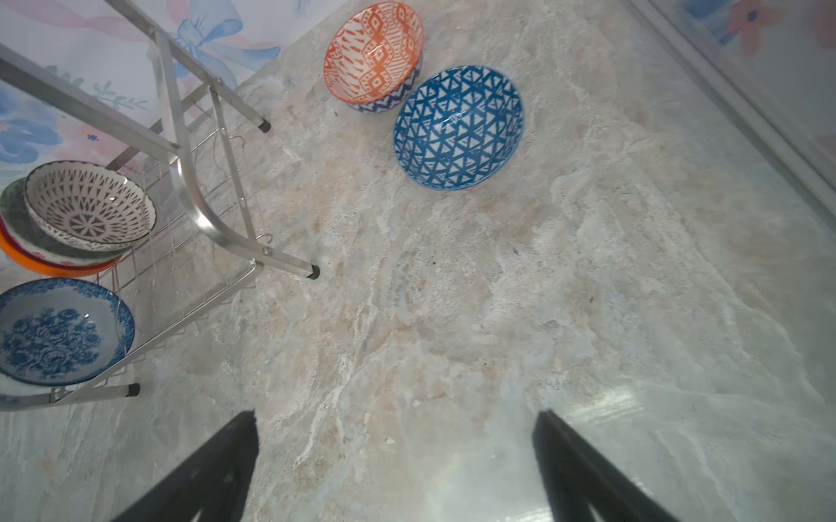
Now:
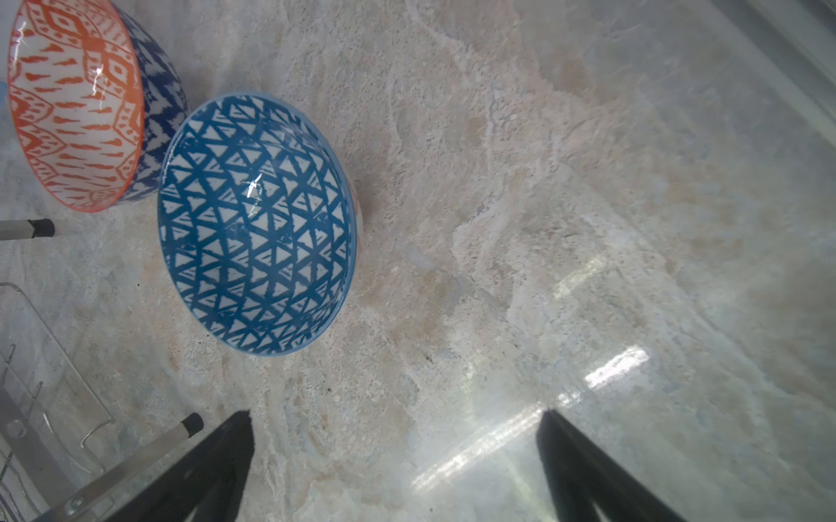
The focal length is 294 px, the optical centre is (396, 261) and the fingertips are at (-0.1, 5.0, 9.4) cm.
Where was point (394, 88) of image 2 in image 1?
[538, 101]
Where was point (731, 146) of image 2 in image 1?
[722, 165]
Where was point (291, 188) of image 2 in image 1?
[461, 132]
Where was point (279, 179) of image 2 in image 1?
[457, 125]
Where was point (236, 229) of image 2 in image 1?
[421, 142]
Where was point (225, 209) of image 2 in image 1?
[422, 129]
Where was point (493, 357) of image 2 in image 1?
[561, 257]
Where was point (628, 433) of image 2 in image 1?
[644, 321]
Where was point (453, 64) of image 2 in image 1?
[575, 98]
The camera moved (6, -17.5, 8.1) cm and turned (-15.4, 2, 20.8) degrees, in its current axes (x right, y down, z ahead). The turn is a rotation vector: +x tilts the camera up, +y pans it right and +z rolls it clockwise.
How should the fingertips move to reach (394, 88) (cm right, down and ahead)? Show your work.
Same point in image 1: (538, 101)
Lens distortion: small
Without the rotation = (538, 101) rotated by (15.4, -2, -20.8) degrees = (462, -70)
Shift in y = -70 − 88 = -158 px
Pixels from centre = -70 − 261 = -331 px
Depth = (focal length × move down − pixels from centre × move ahead) / shift = (294 × (-17.5) − (-331) × 8.1) / (-158) = (-5145 − (-2681.1)) / (-158) = -2463.9 / (-158) = 15.6 cm
Right of the camera ≈ -0.1 cm
Down from the camera ≈ -8.6 cm
Offset = (right, down, depth) − fingertips = (-0.1, -8.6, 15.6) − (-0.1, 5.0, 9.4) = (0.0, -13.6, 6.2) cm
Between the fingers? no
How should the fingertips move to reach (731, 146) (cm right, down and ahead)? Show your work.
Same point in image 1: (722, 165)
Lens distortion: small
Without the rotation = (722, 165) rotated by (15.4, -2, -20.8) degrees = (683, -60)
Shift in y = -60 − 146 = -206 px
Pixels from centre = -60 − 261 = -321 px
Depth = (focal length × move down − pixels from centre × move ahead) / shift = (294 × (-17.5) − (-321) × 8.1) / (-206) = (-5145 − (-2600.1)) / (-206) = -2544.9 / (-206) = 12.4 cm
Right of the camera ≈ 14.2 cm
Down from the camera ≈ -4.5 cm
Offset = (right, down, depth) − fingertips = (14.2, -4.5, 12.4) − (-0.1, 5.0, 9.4) = (14.3, -9.5, 3.0) cm
Between the fingers? no
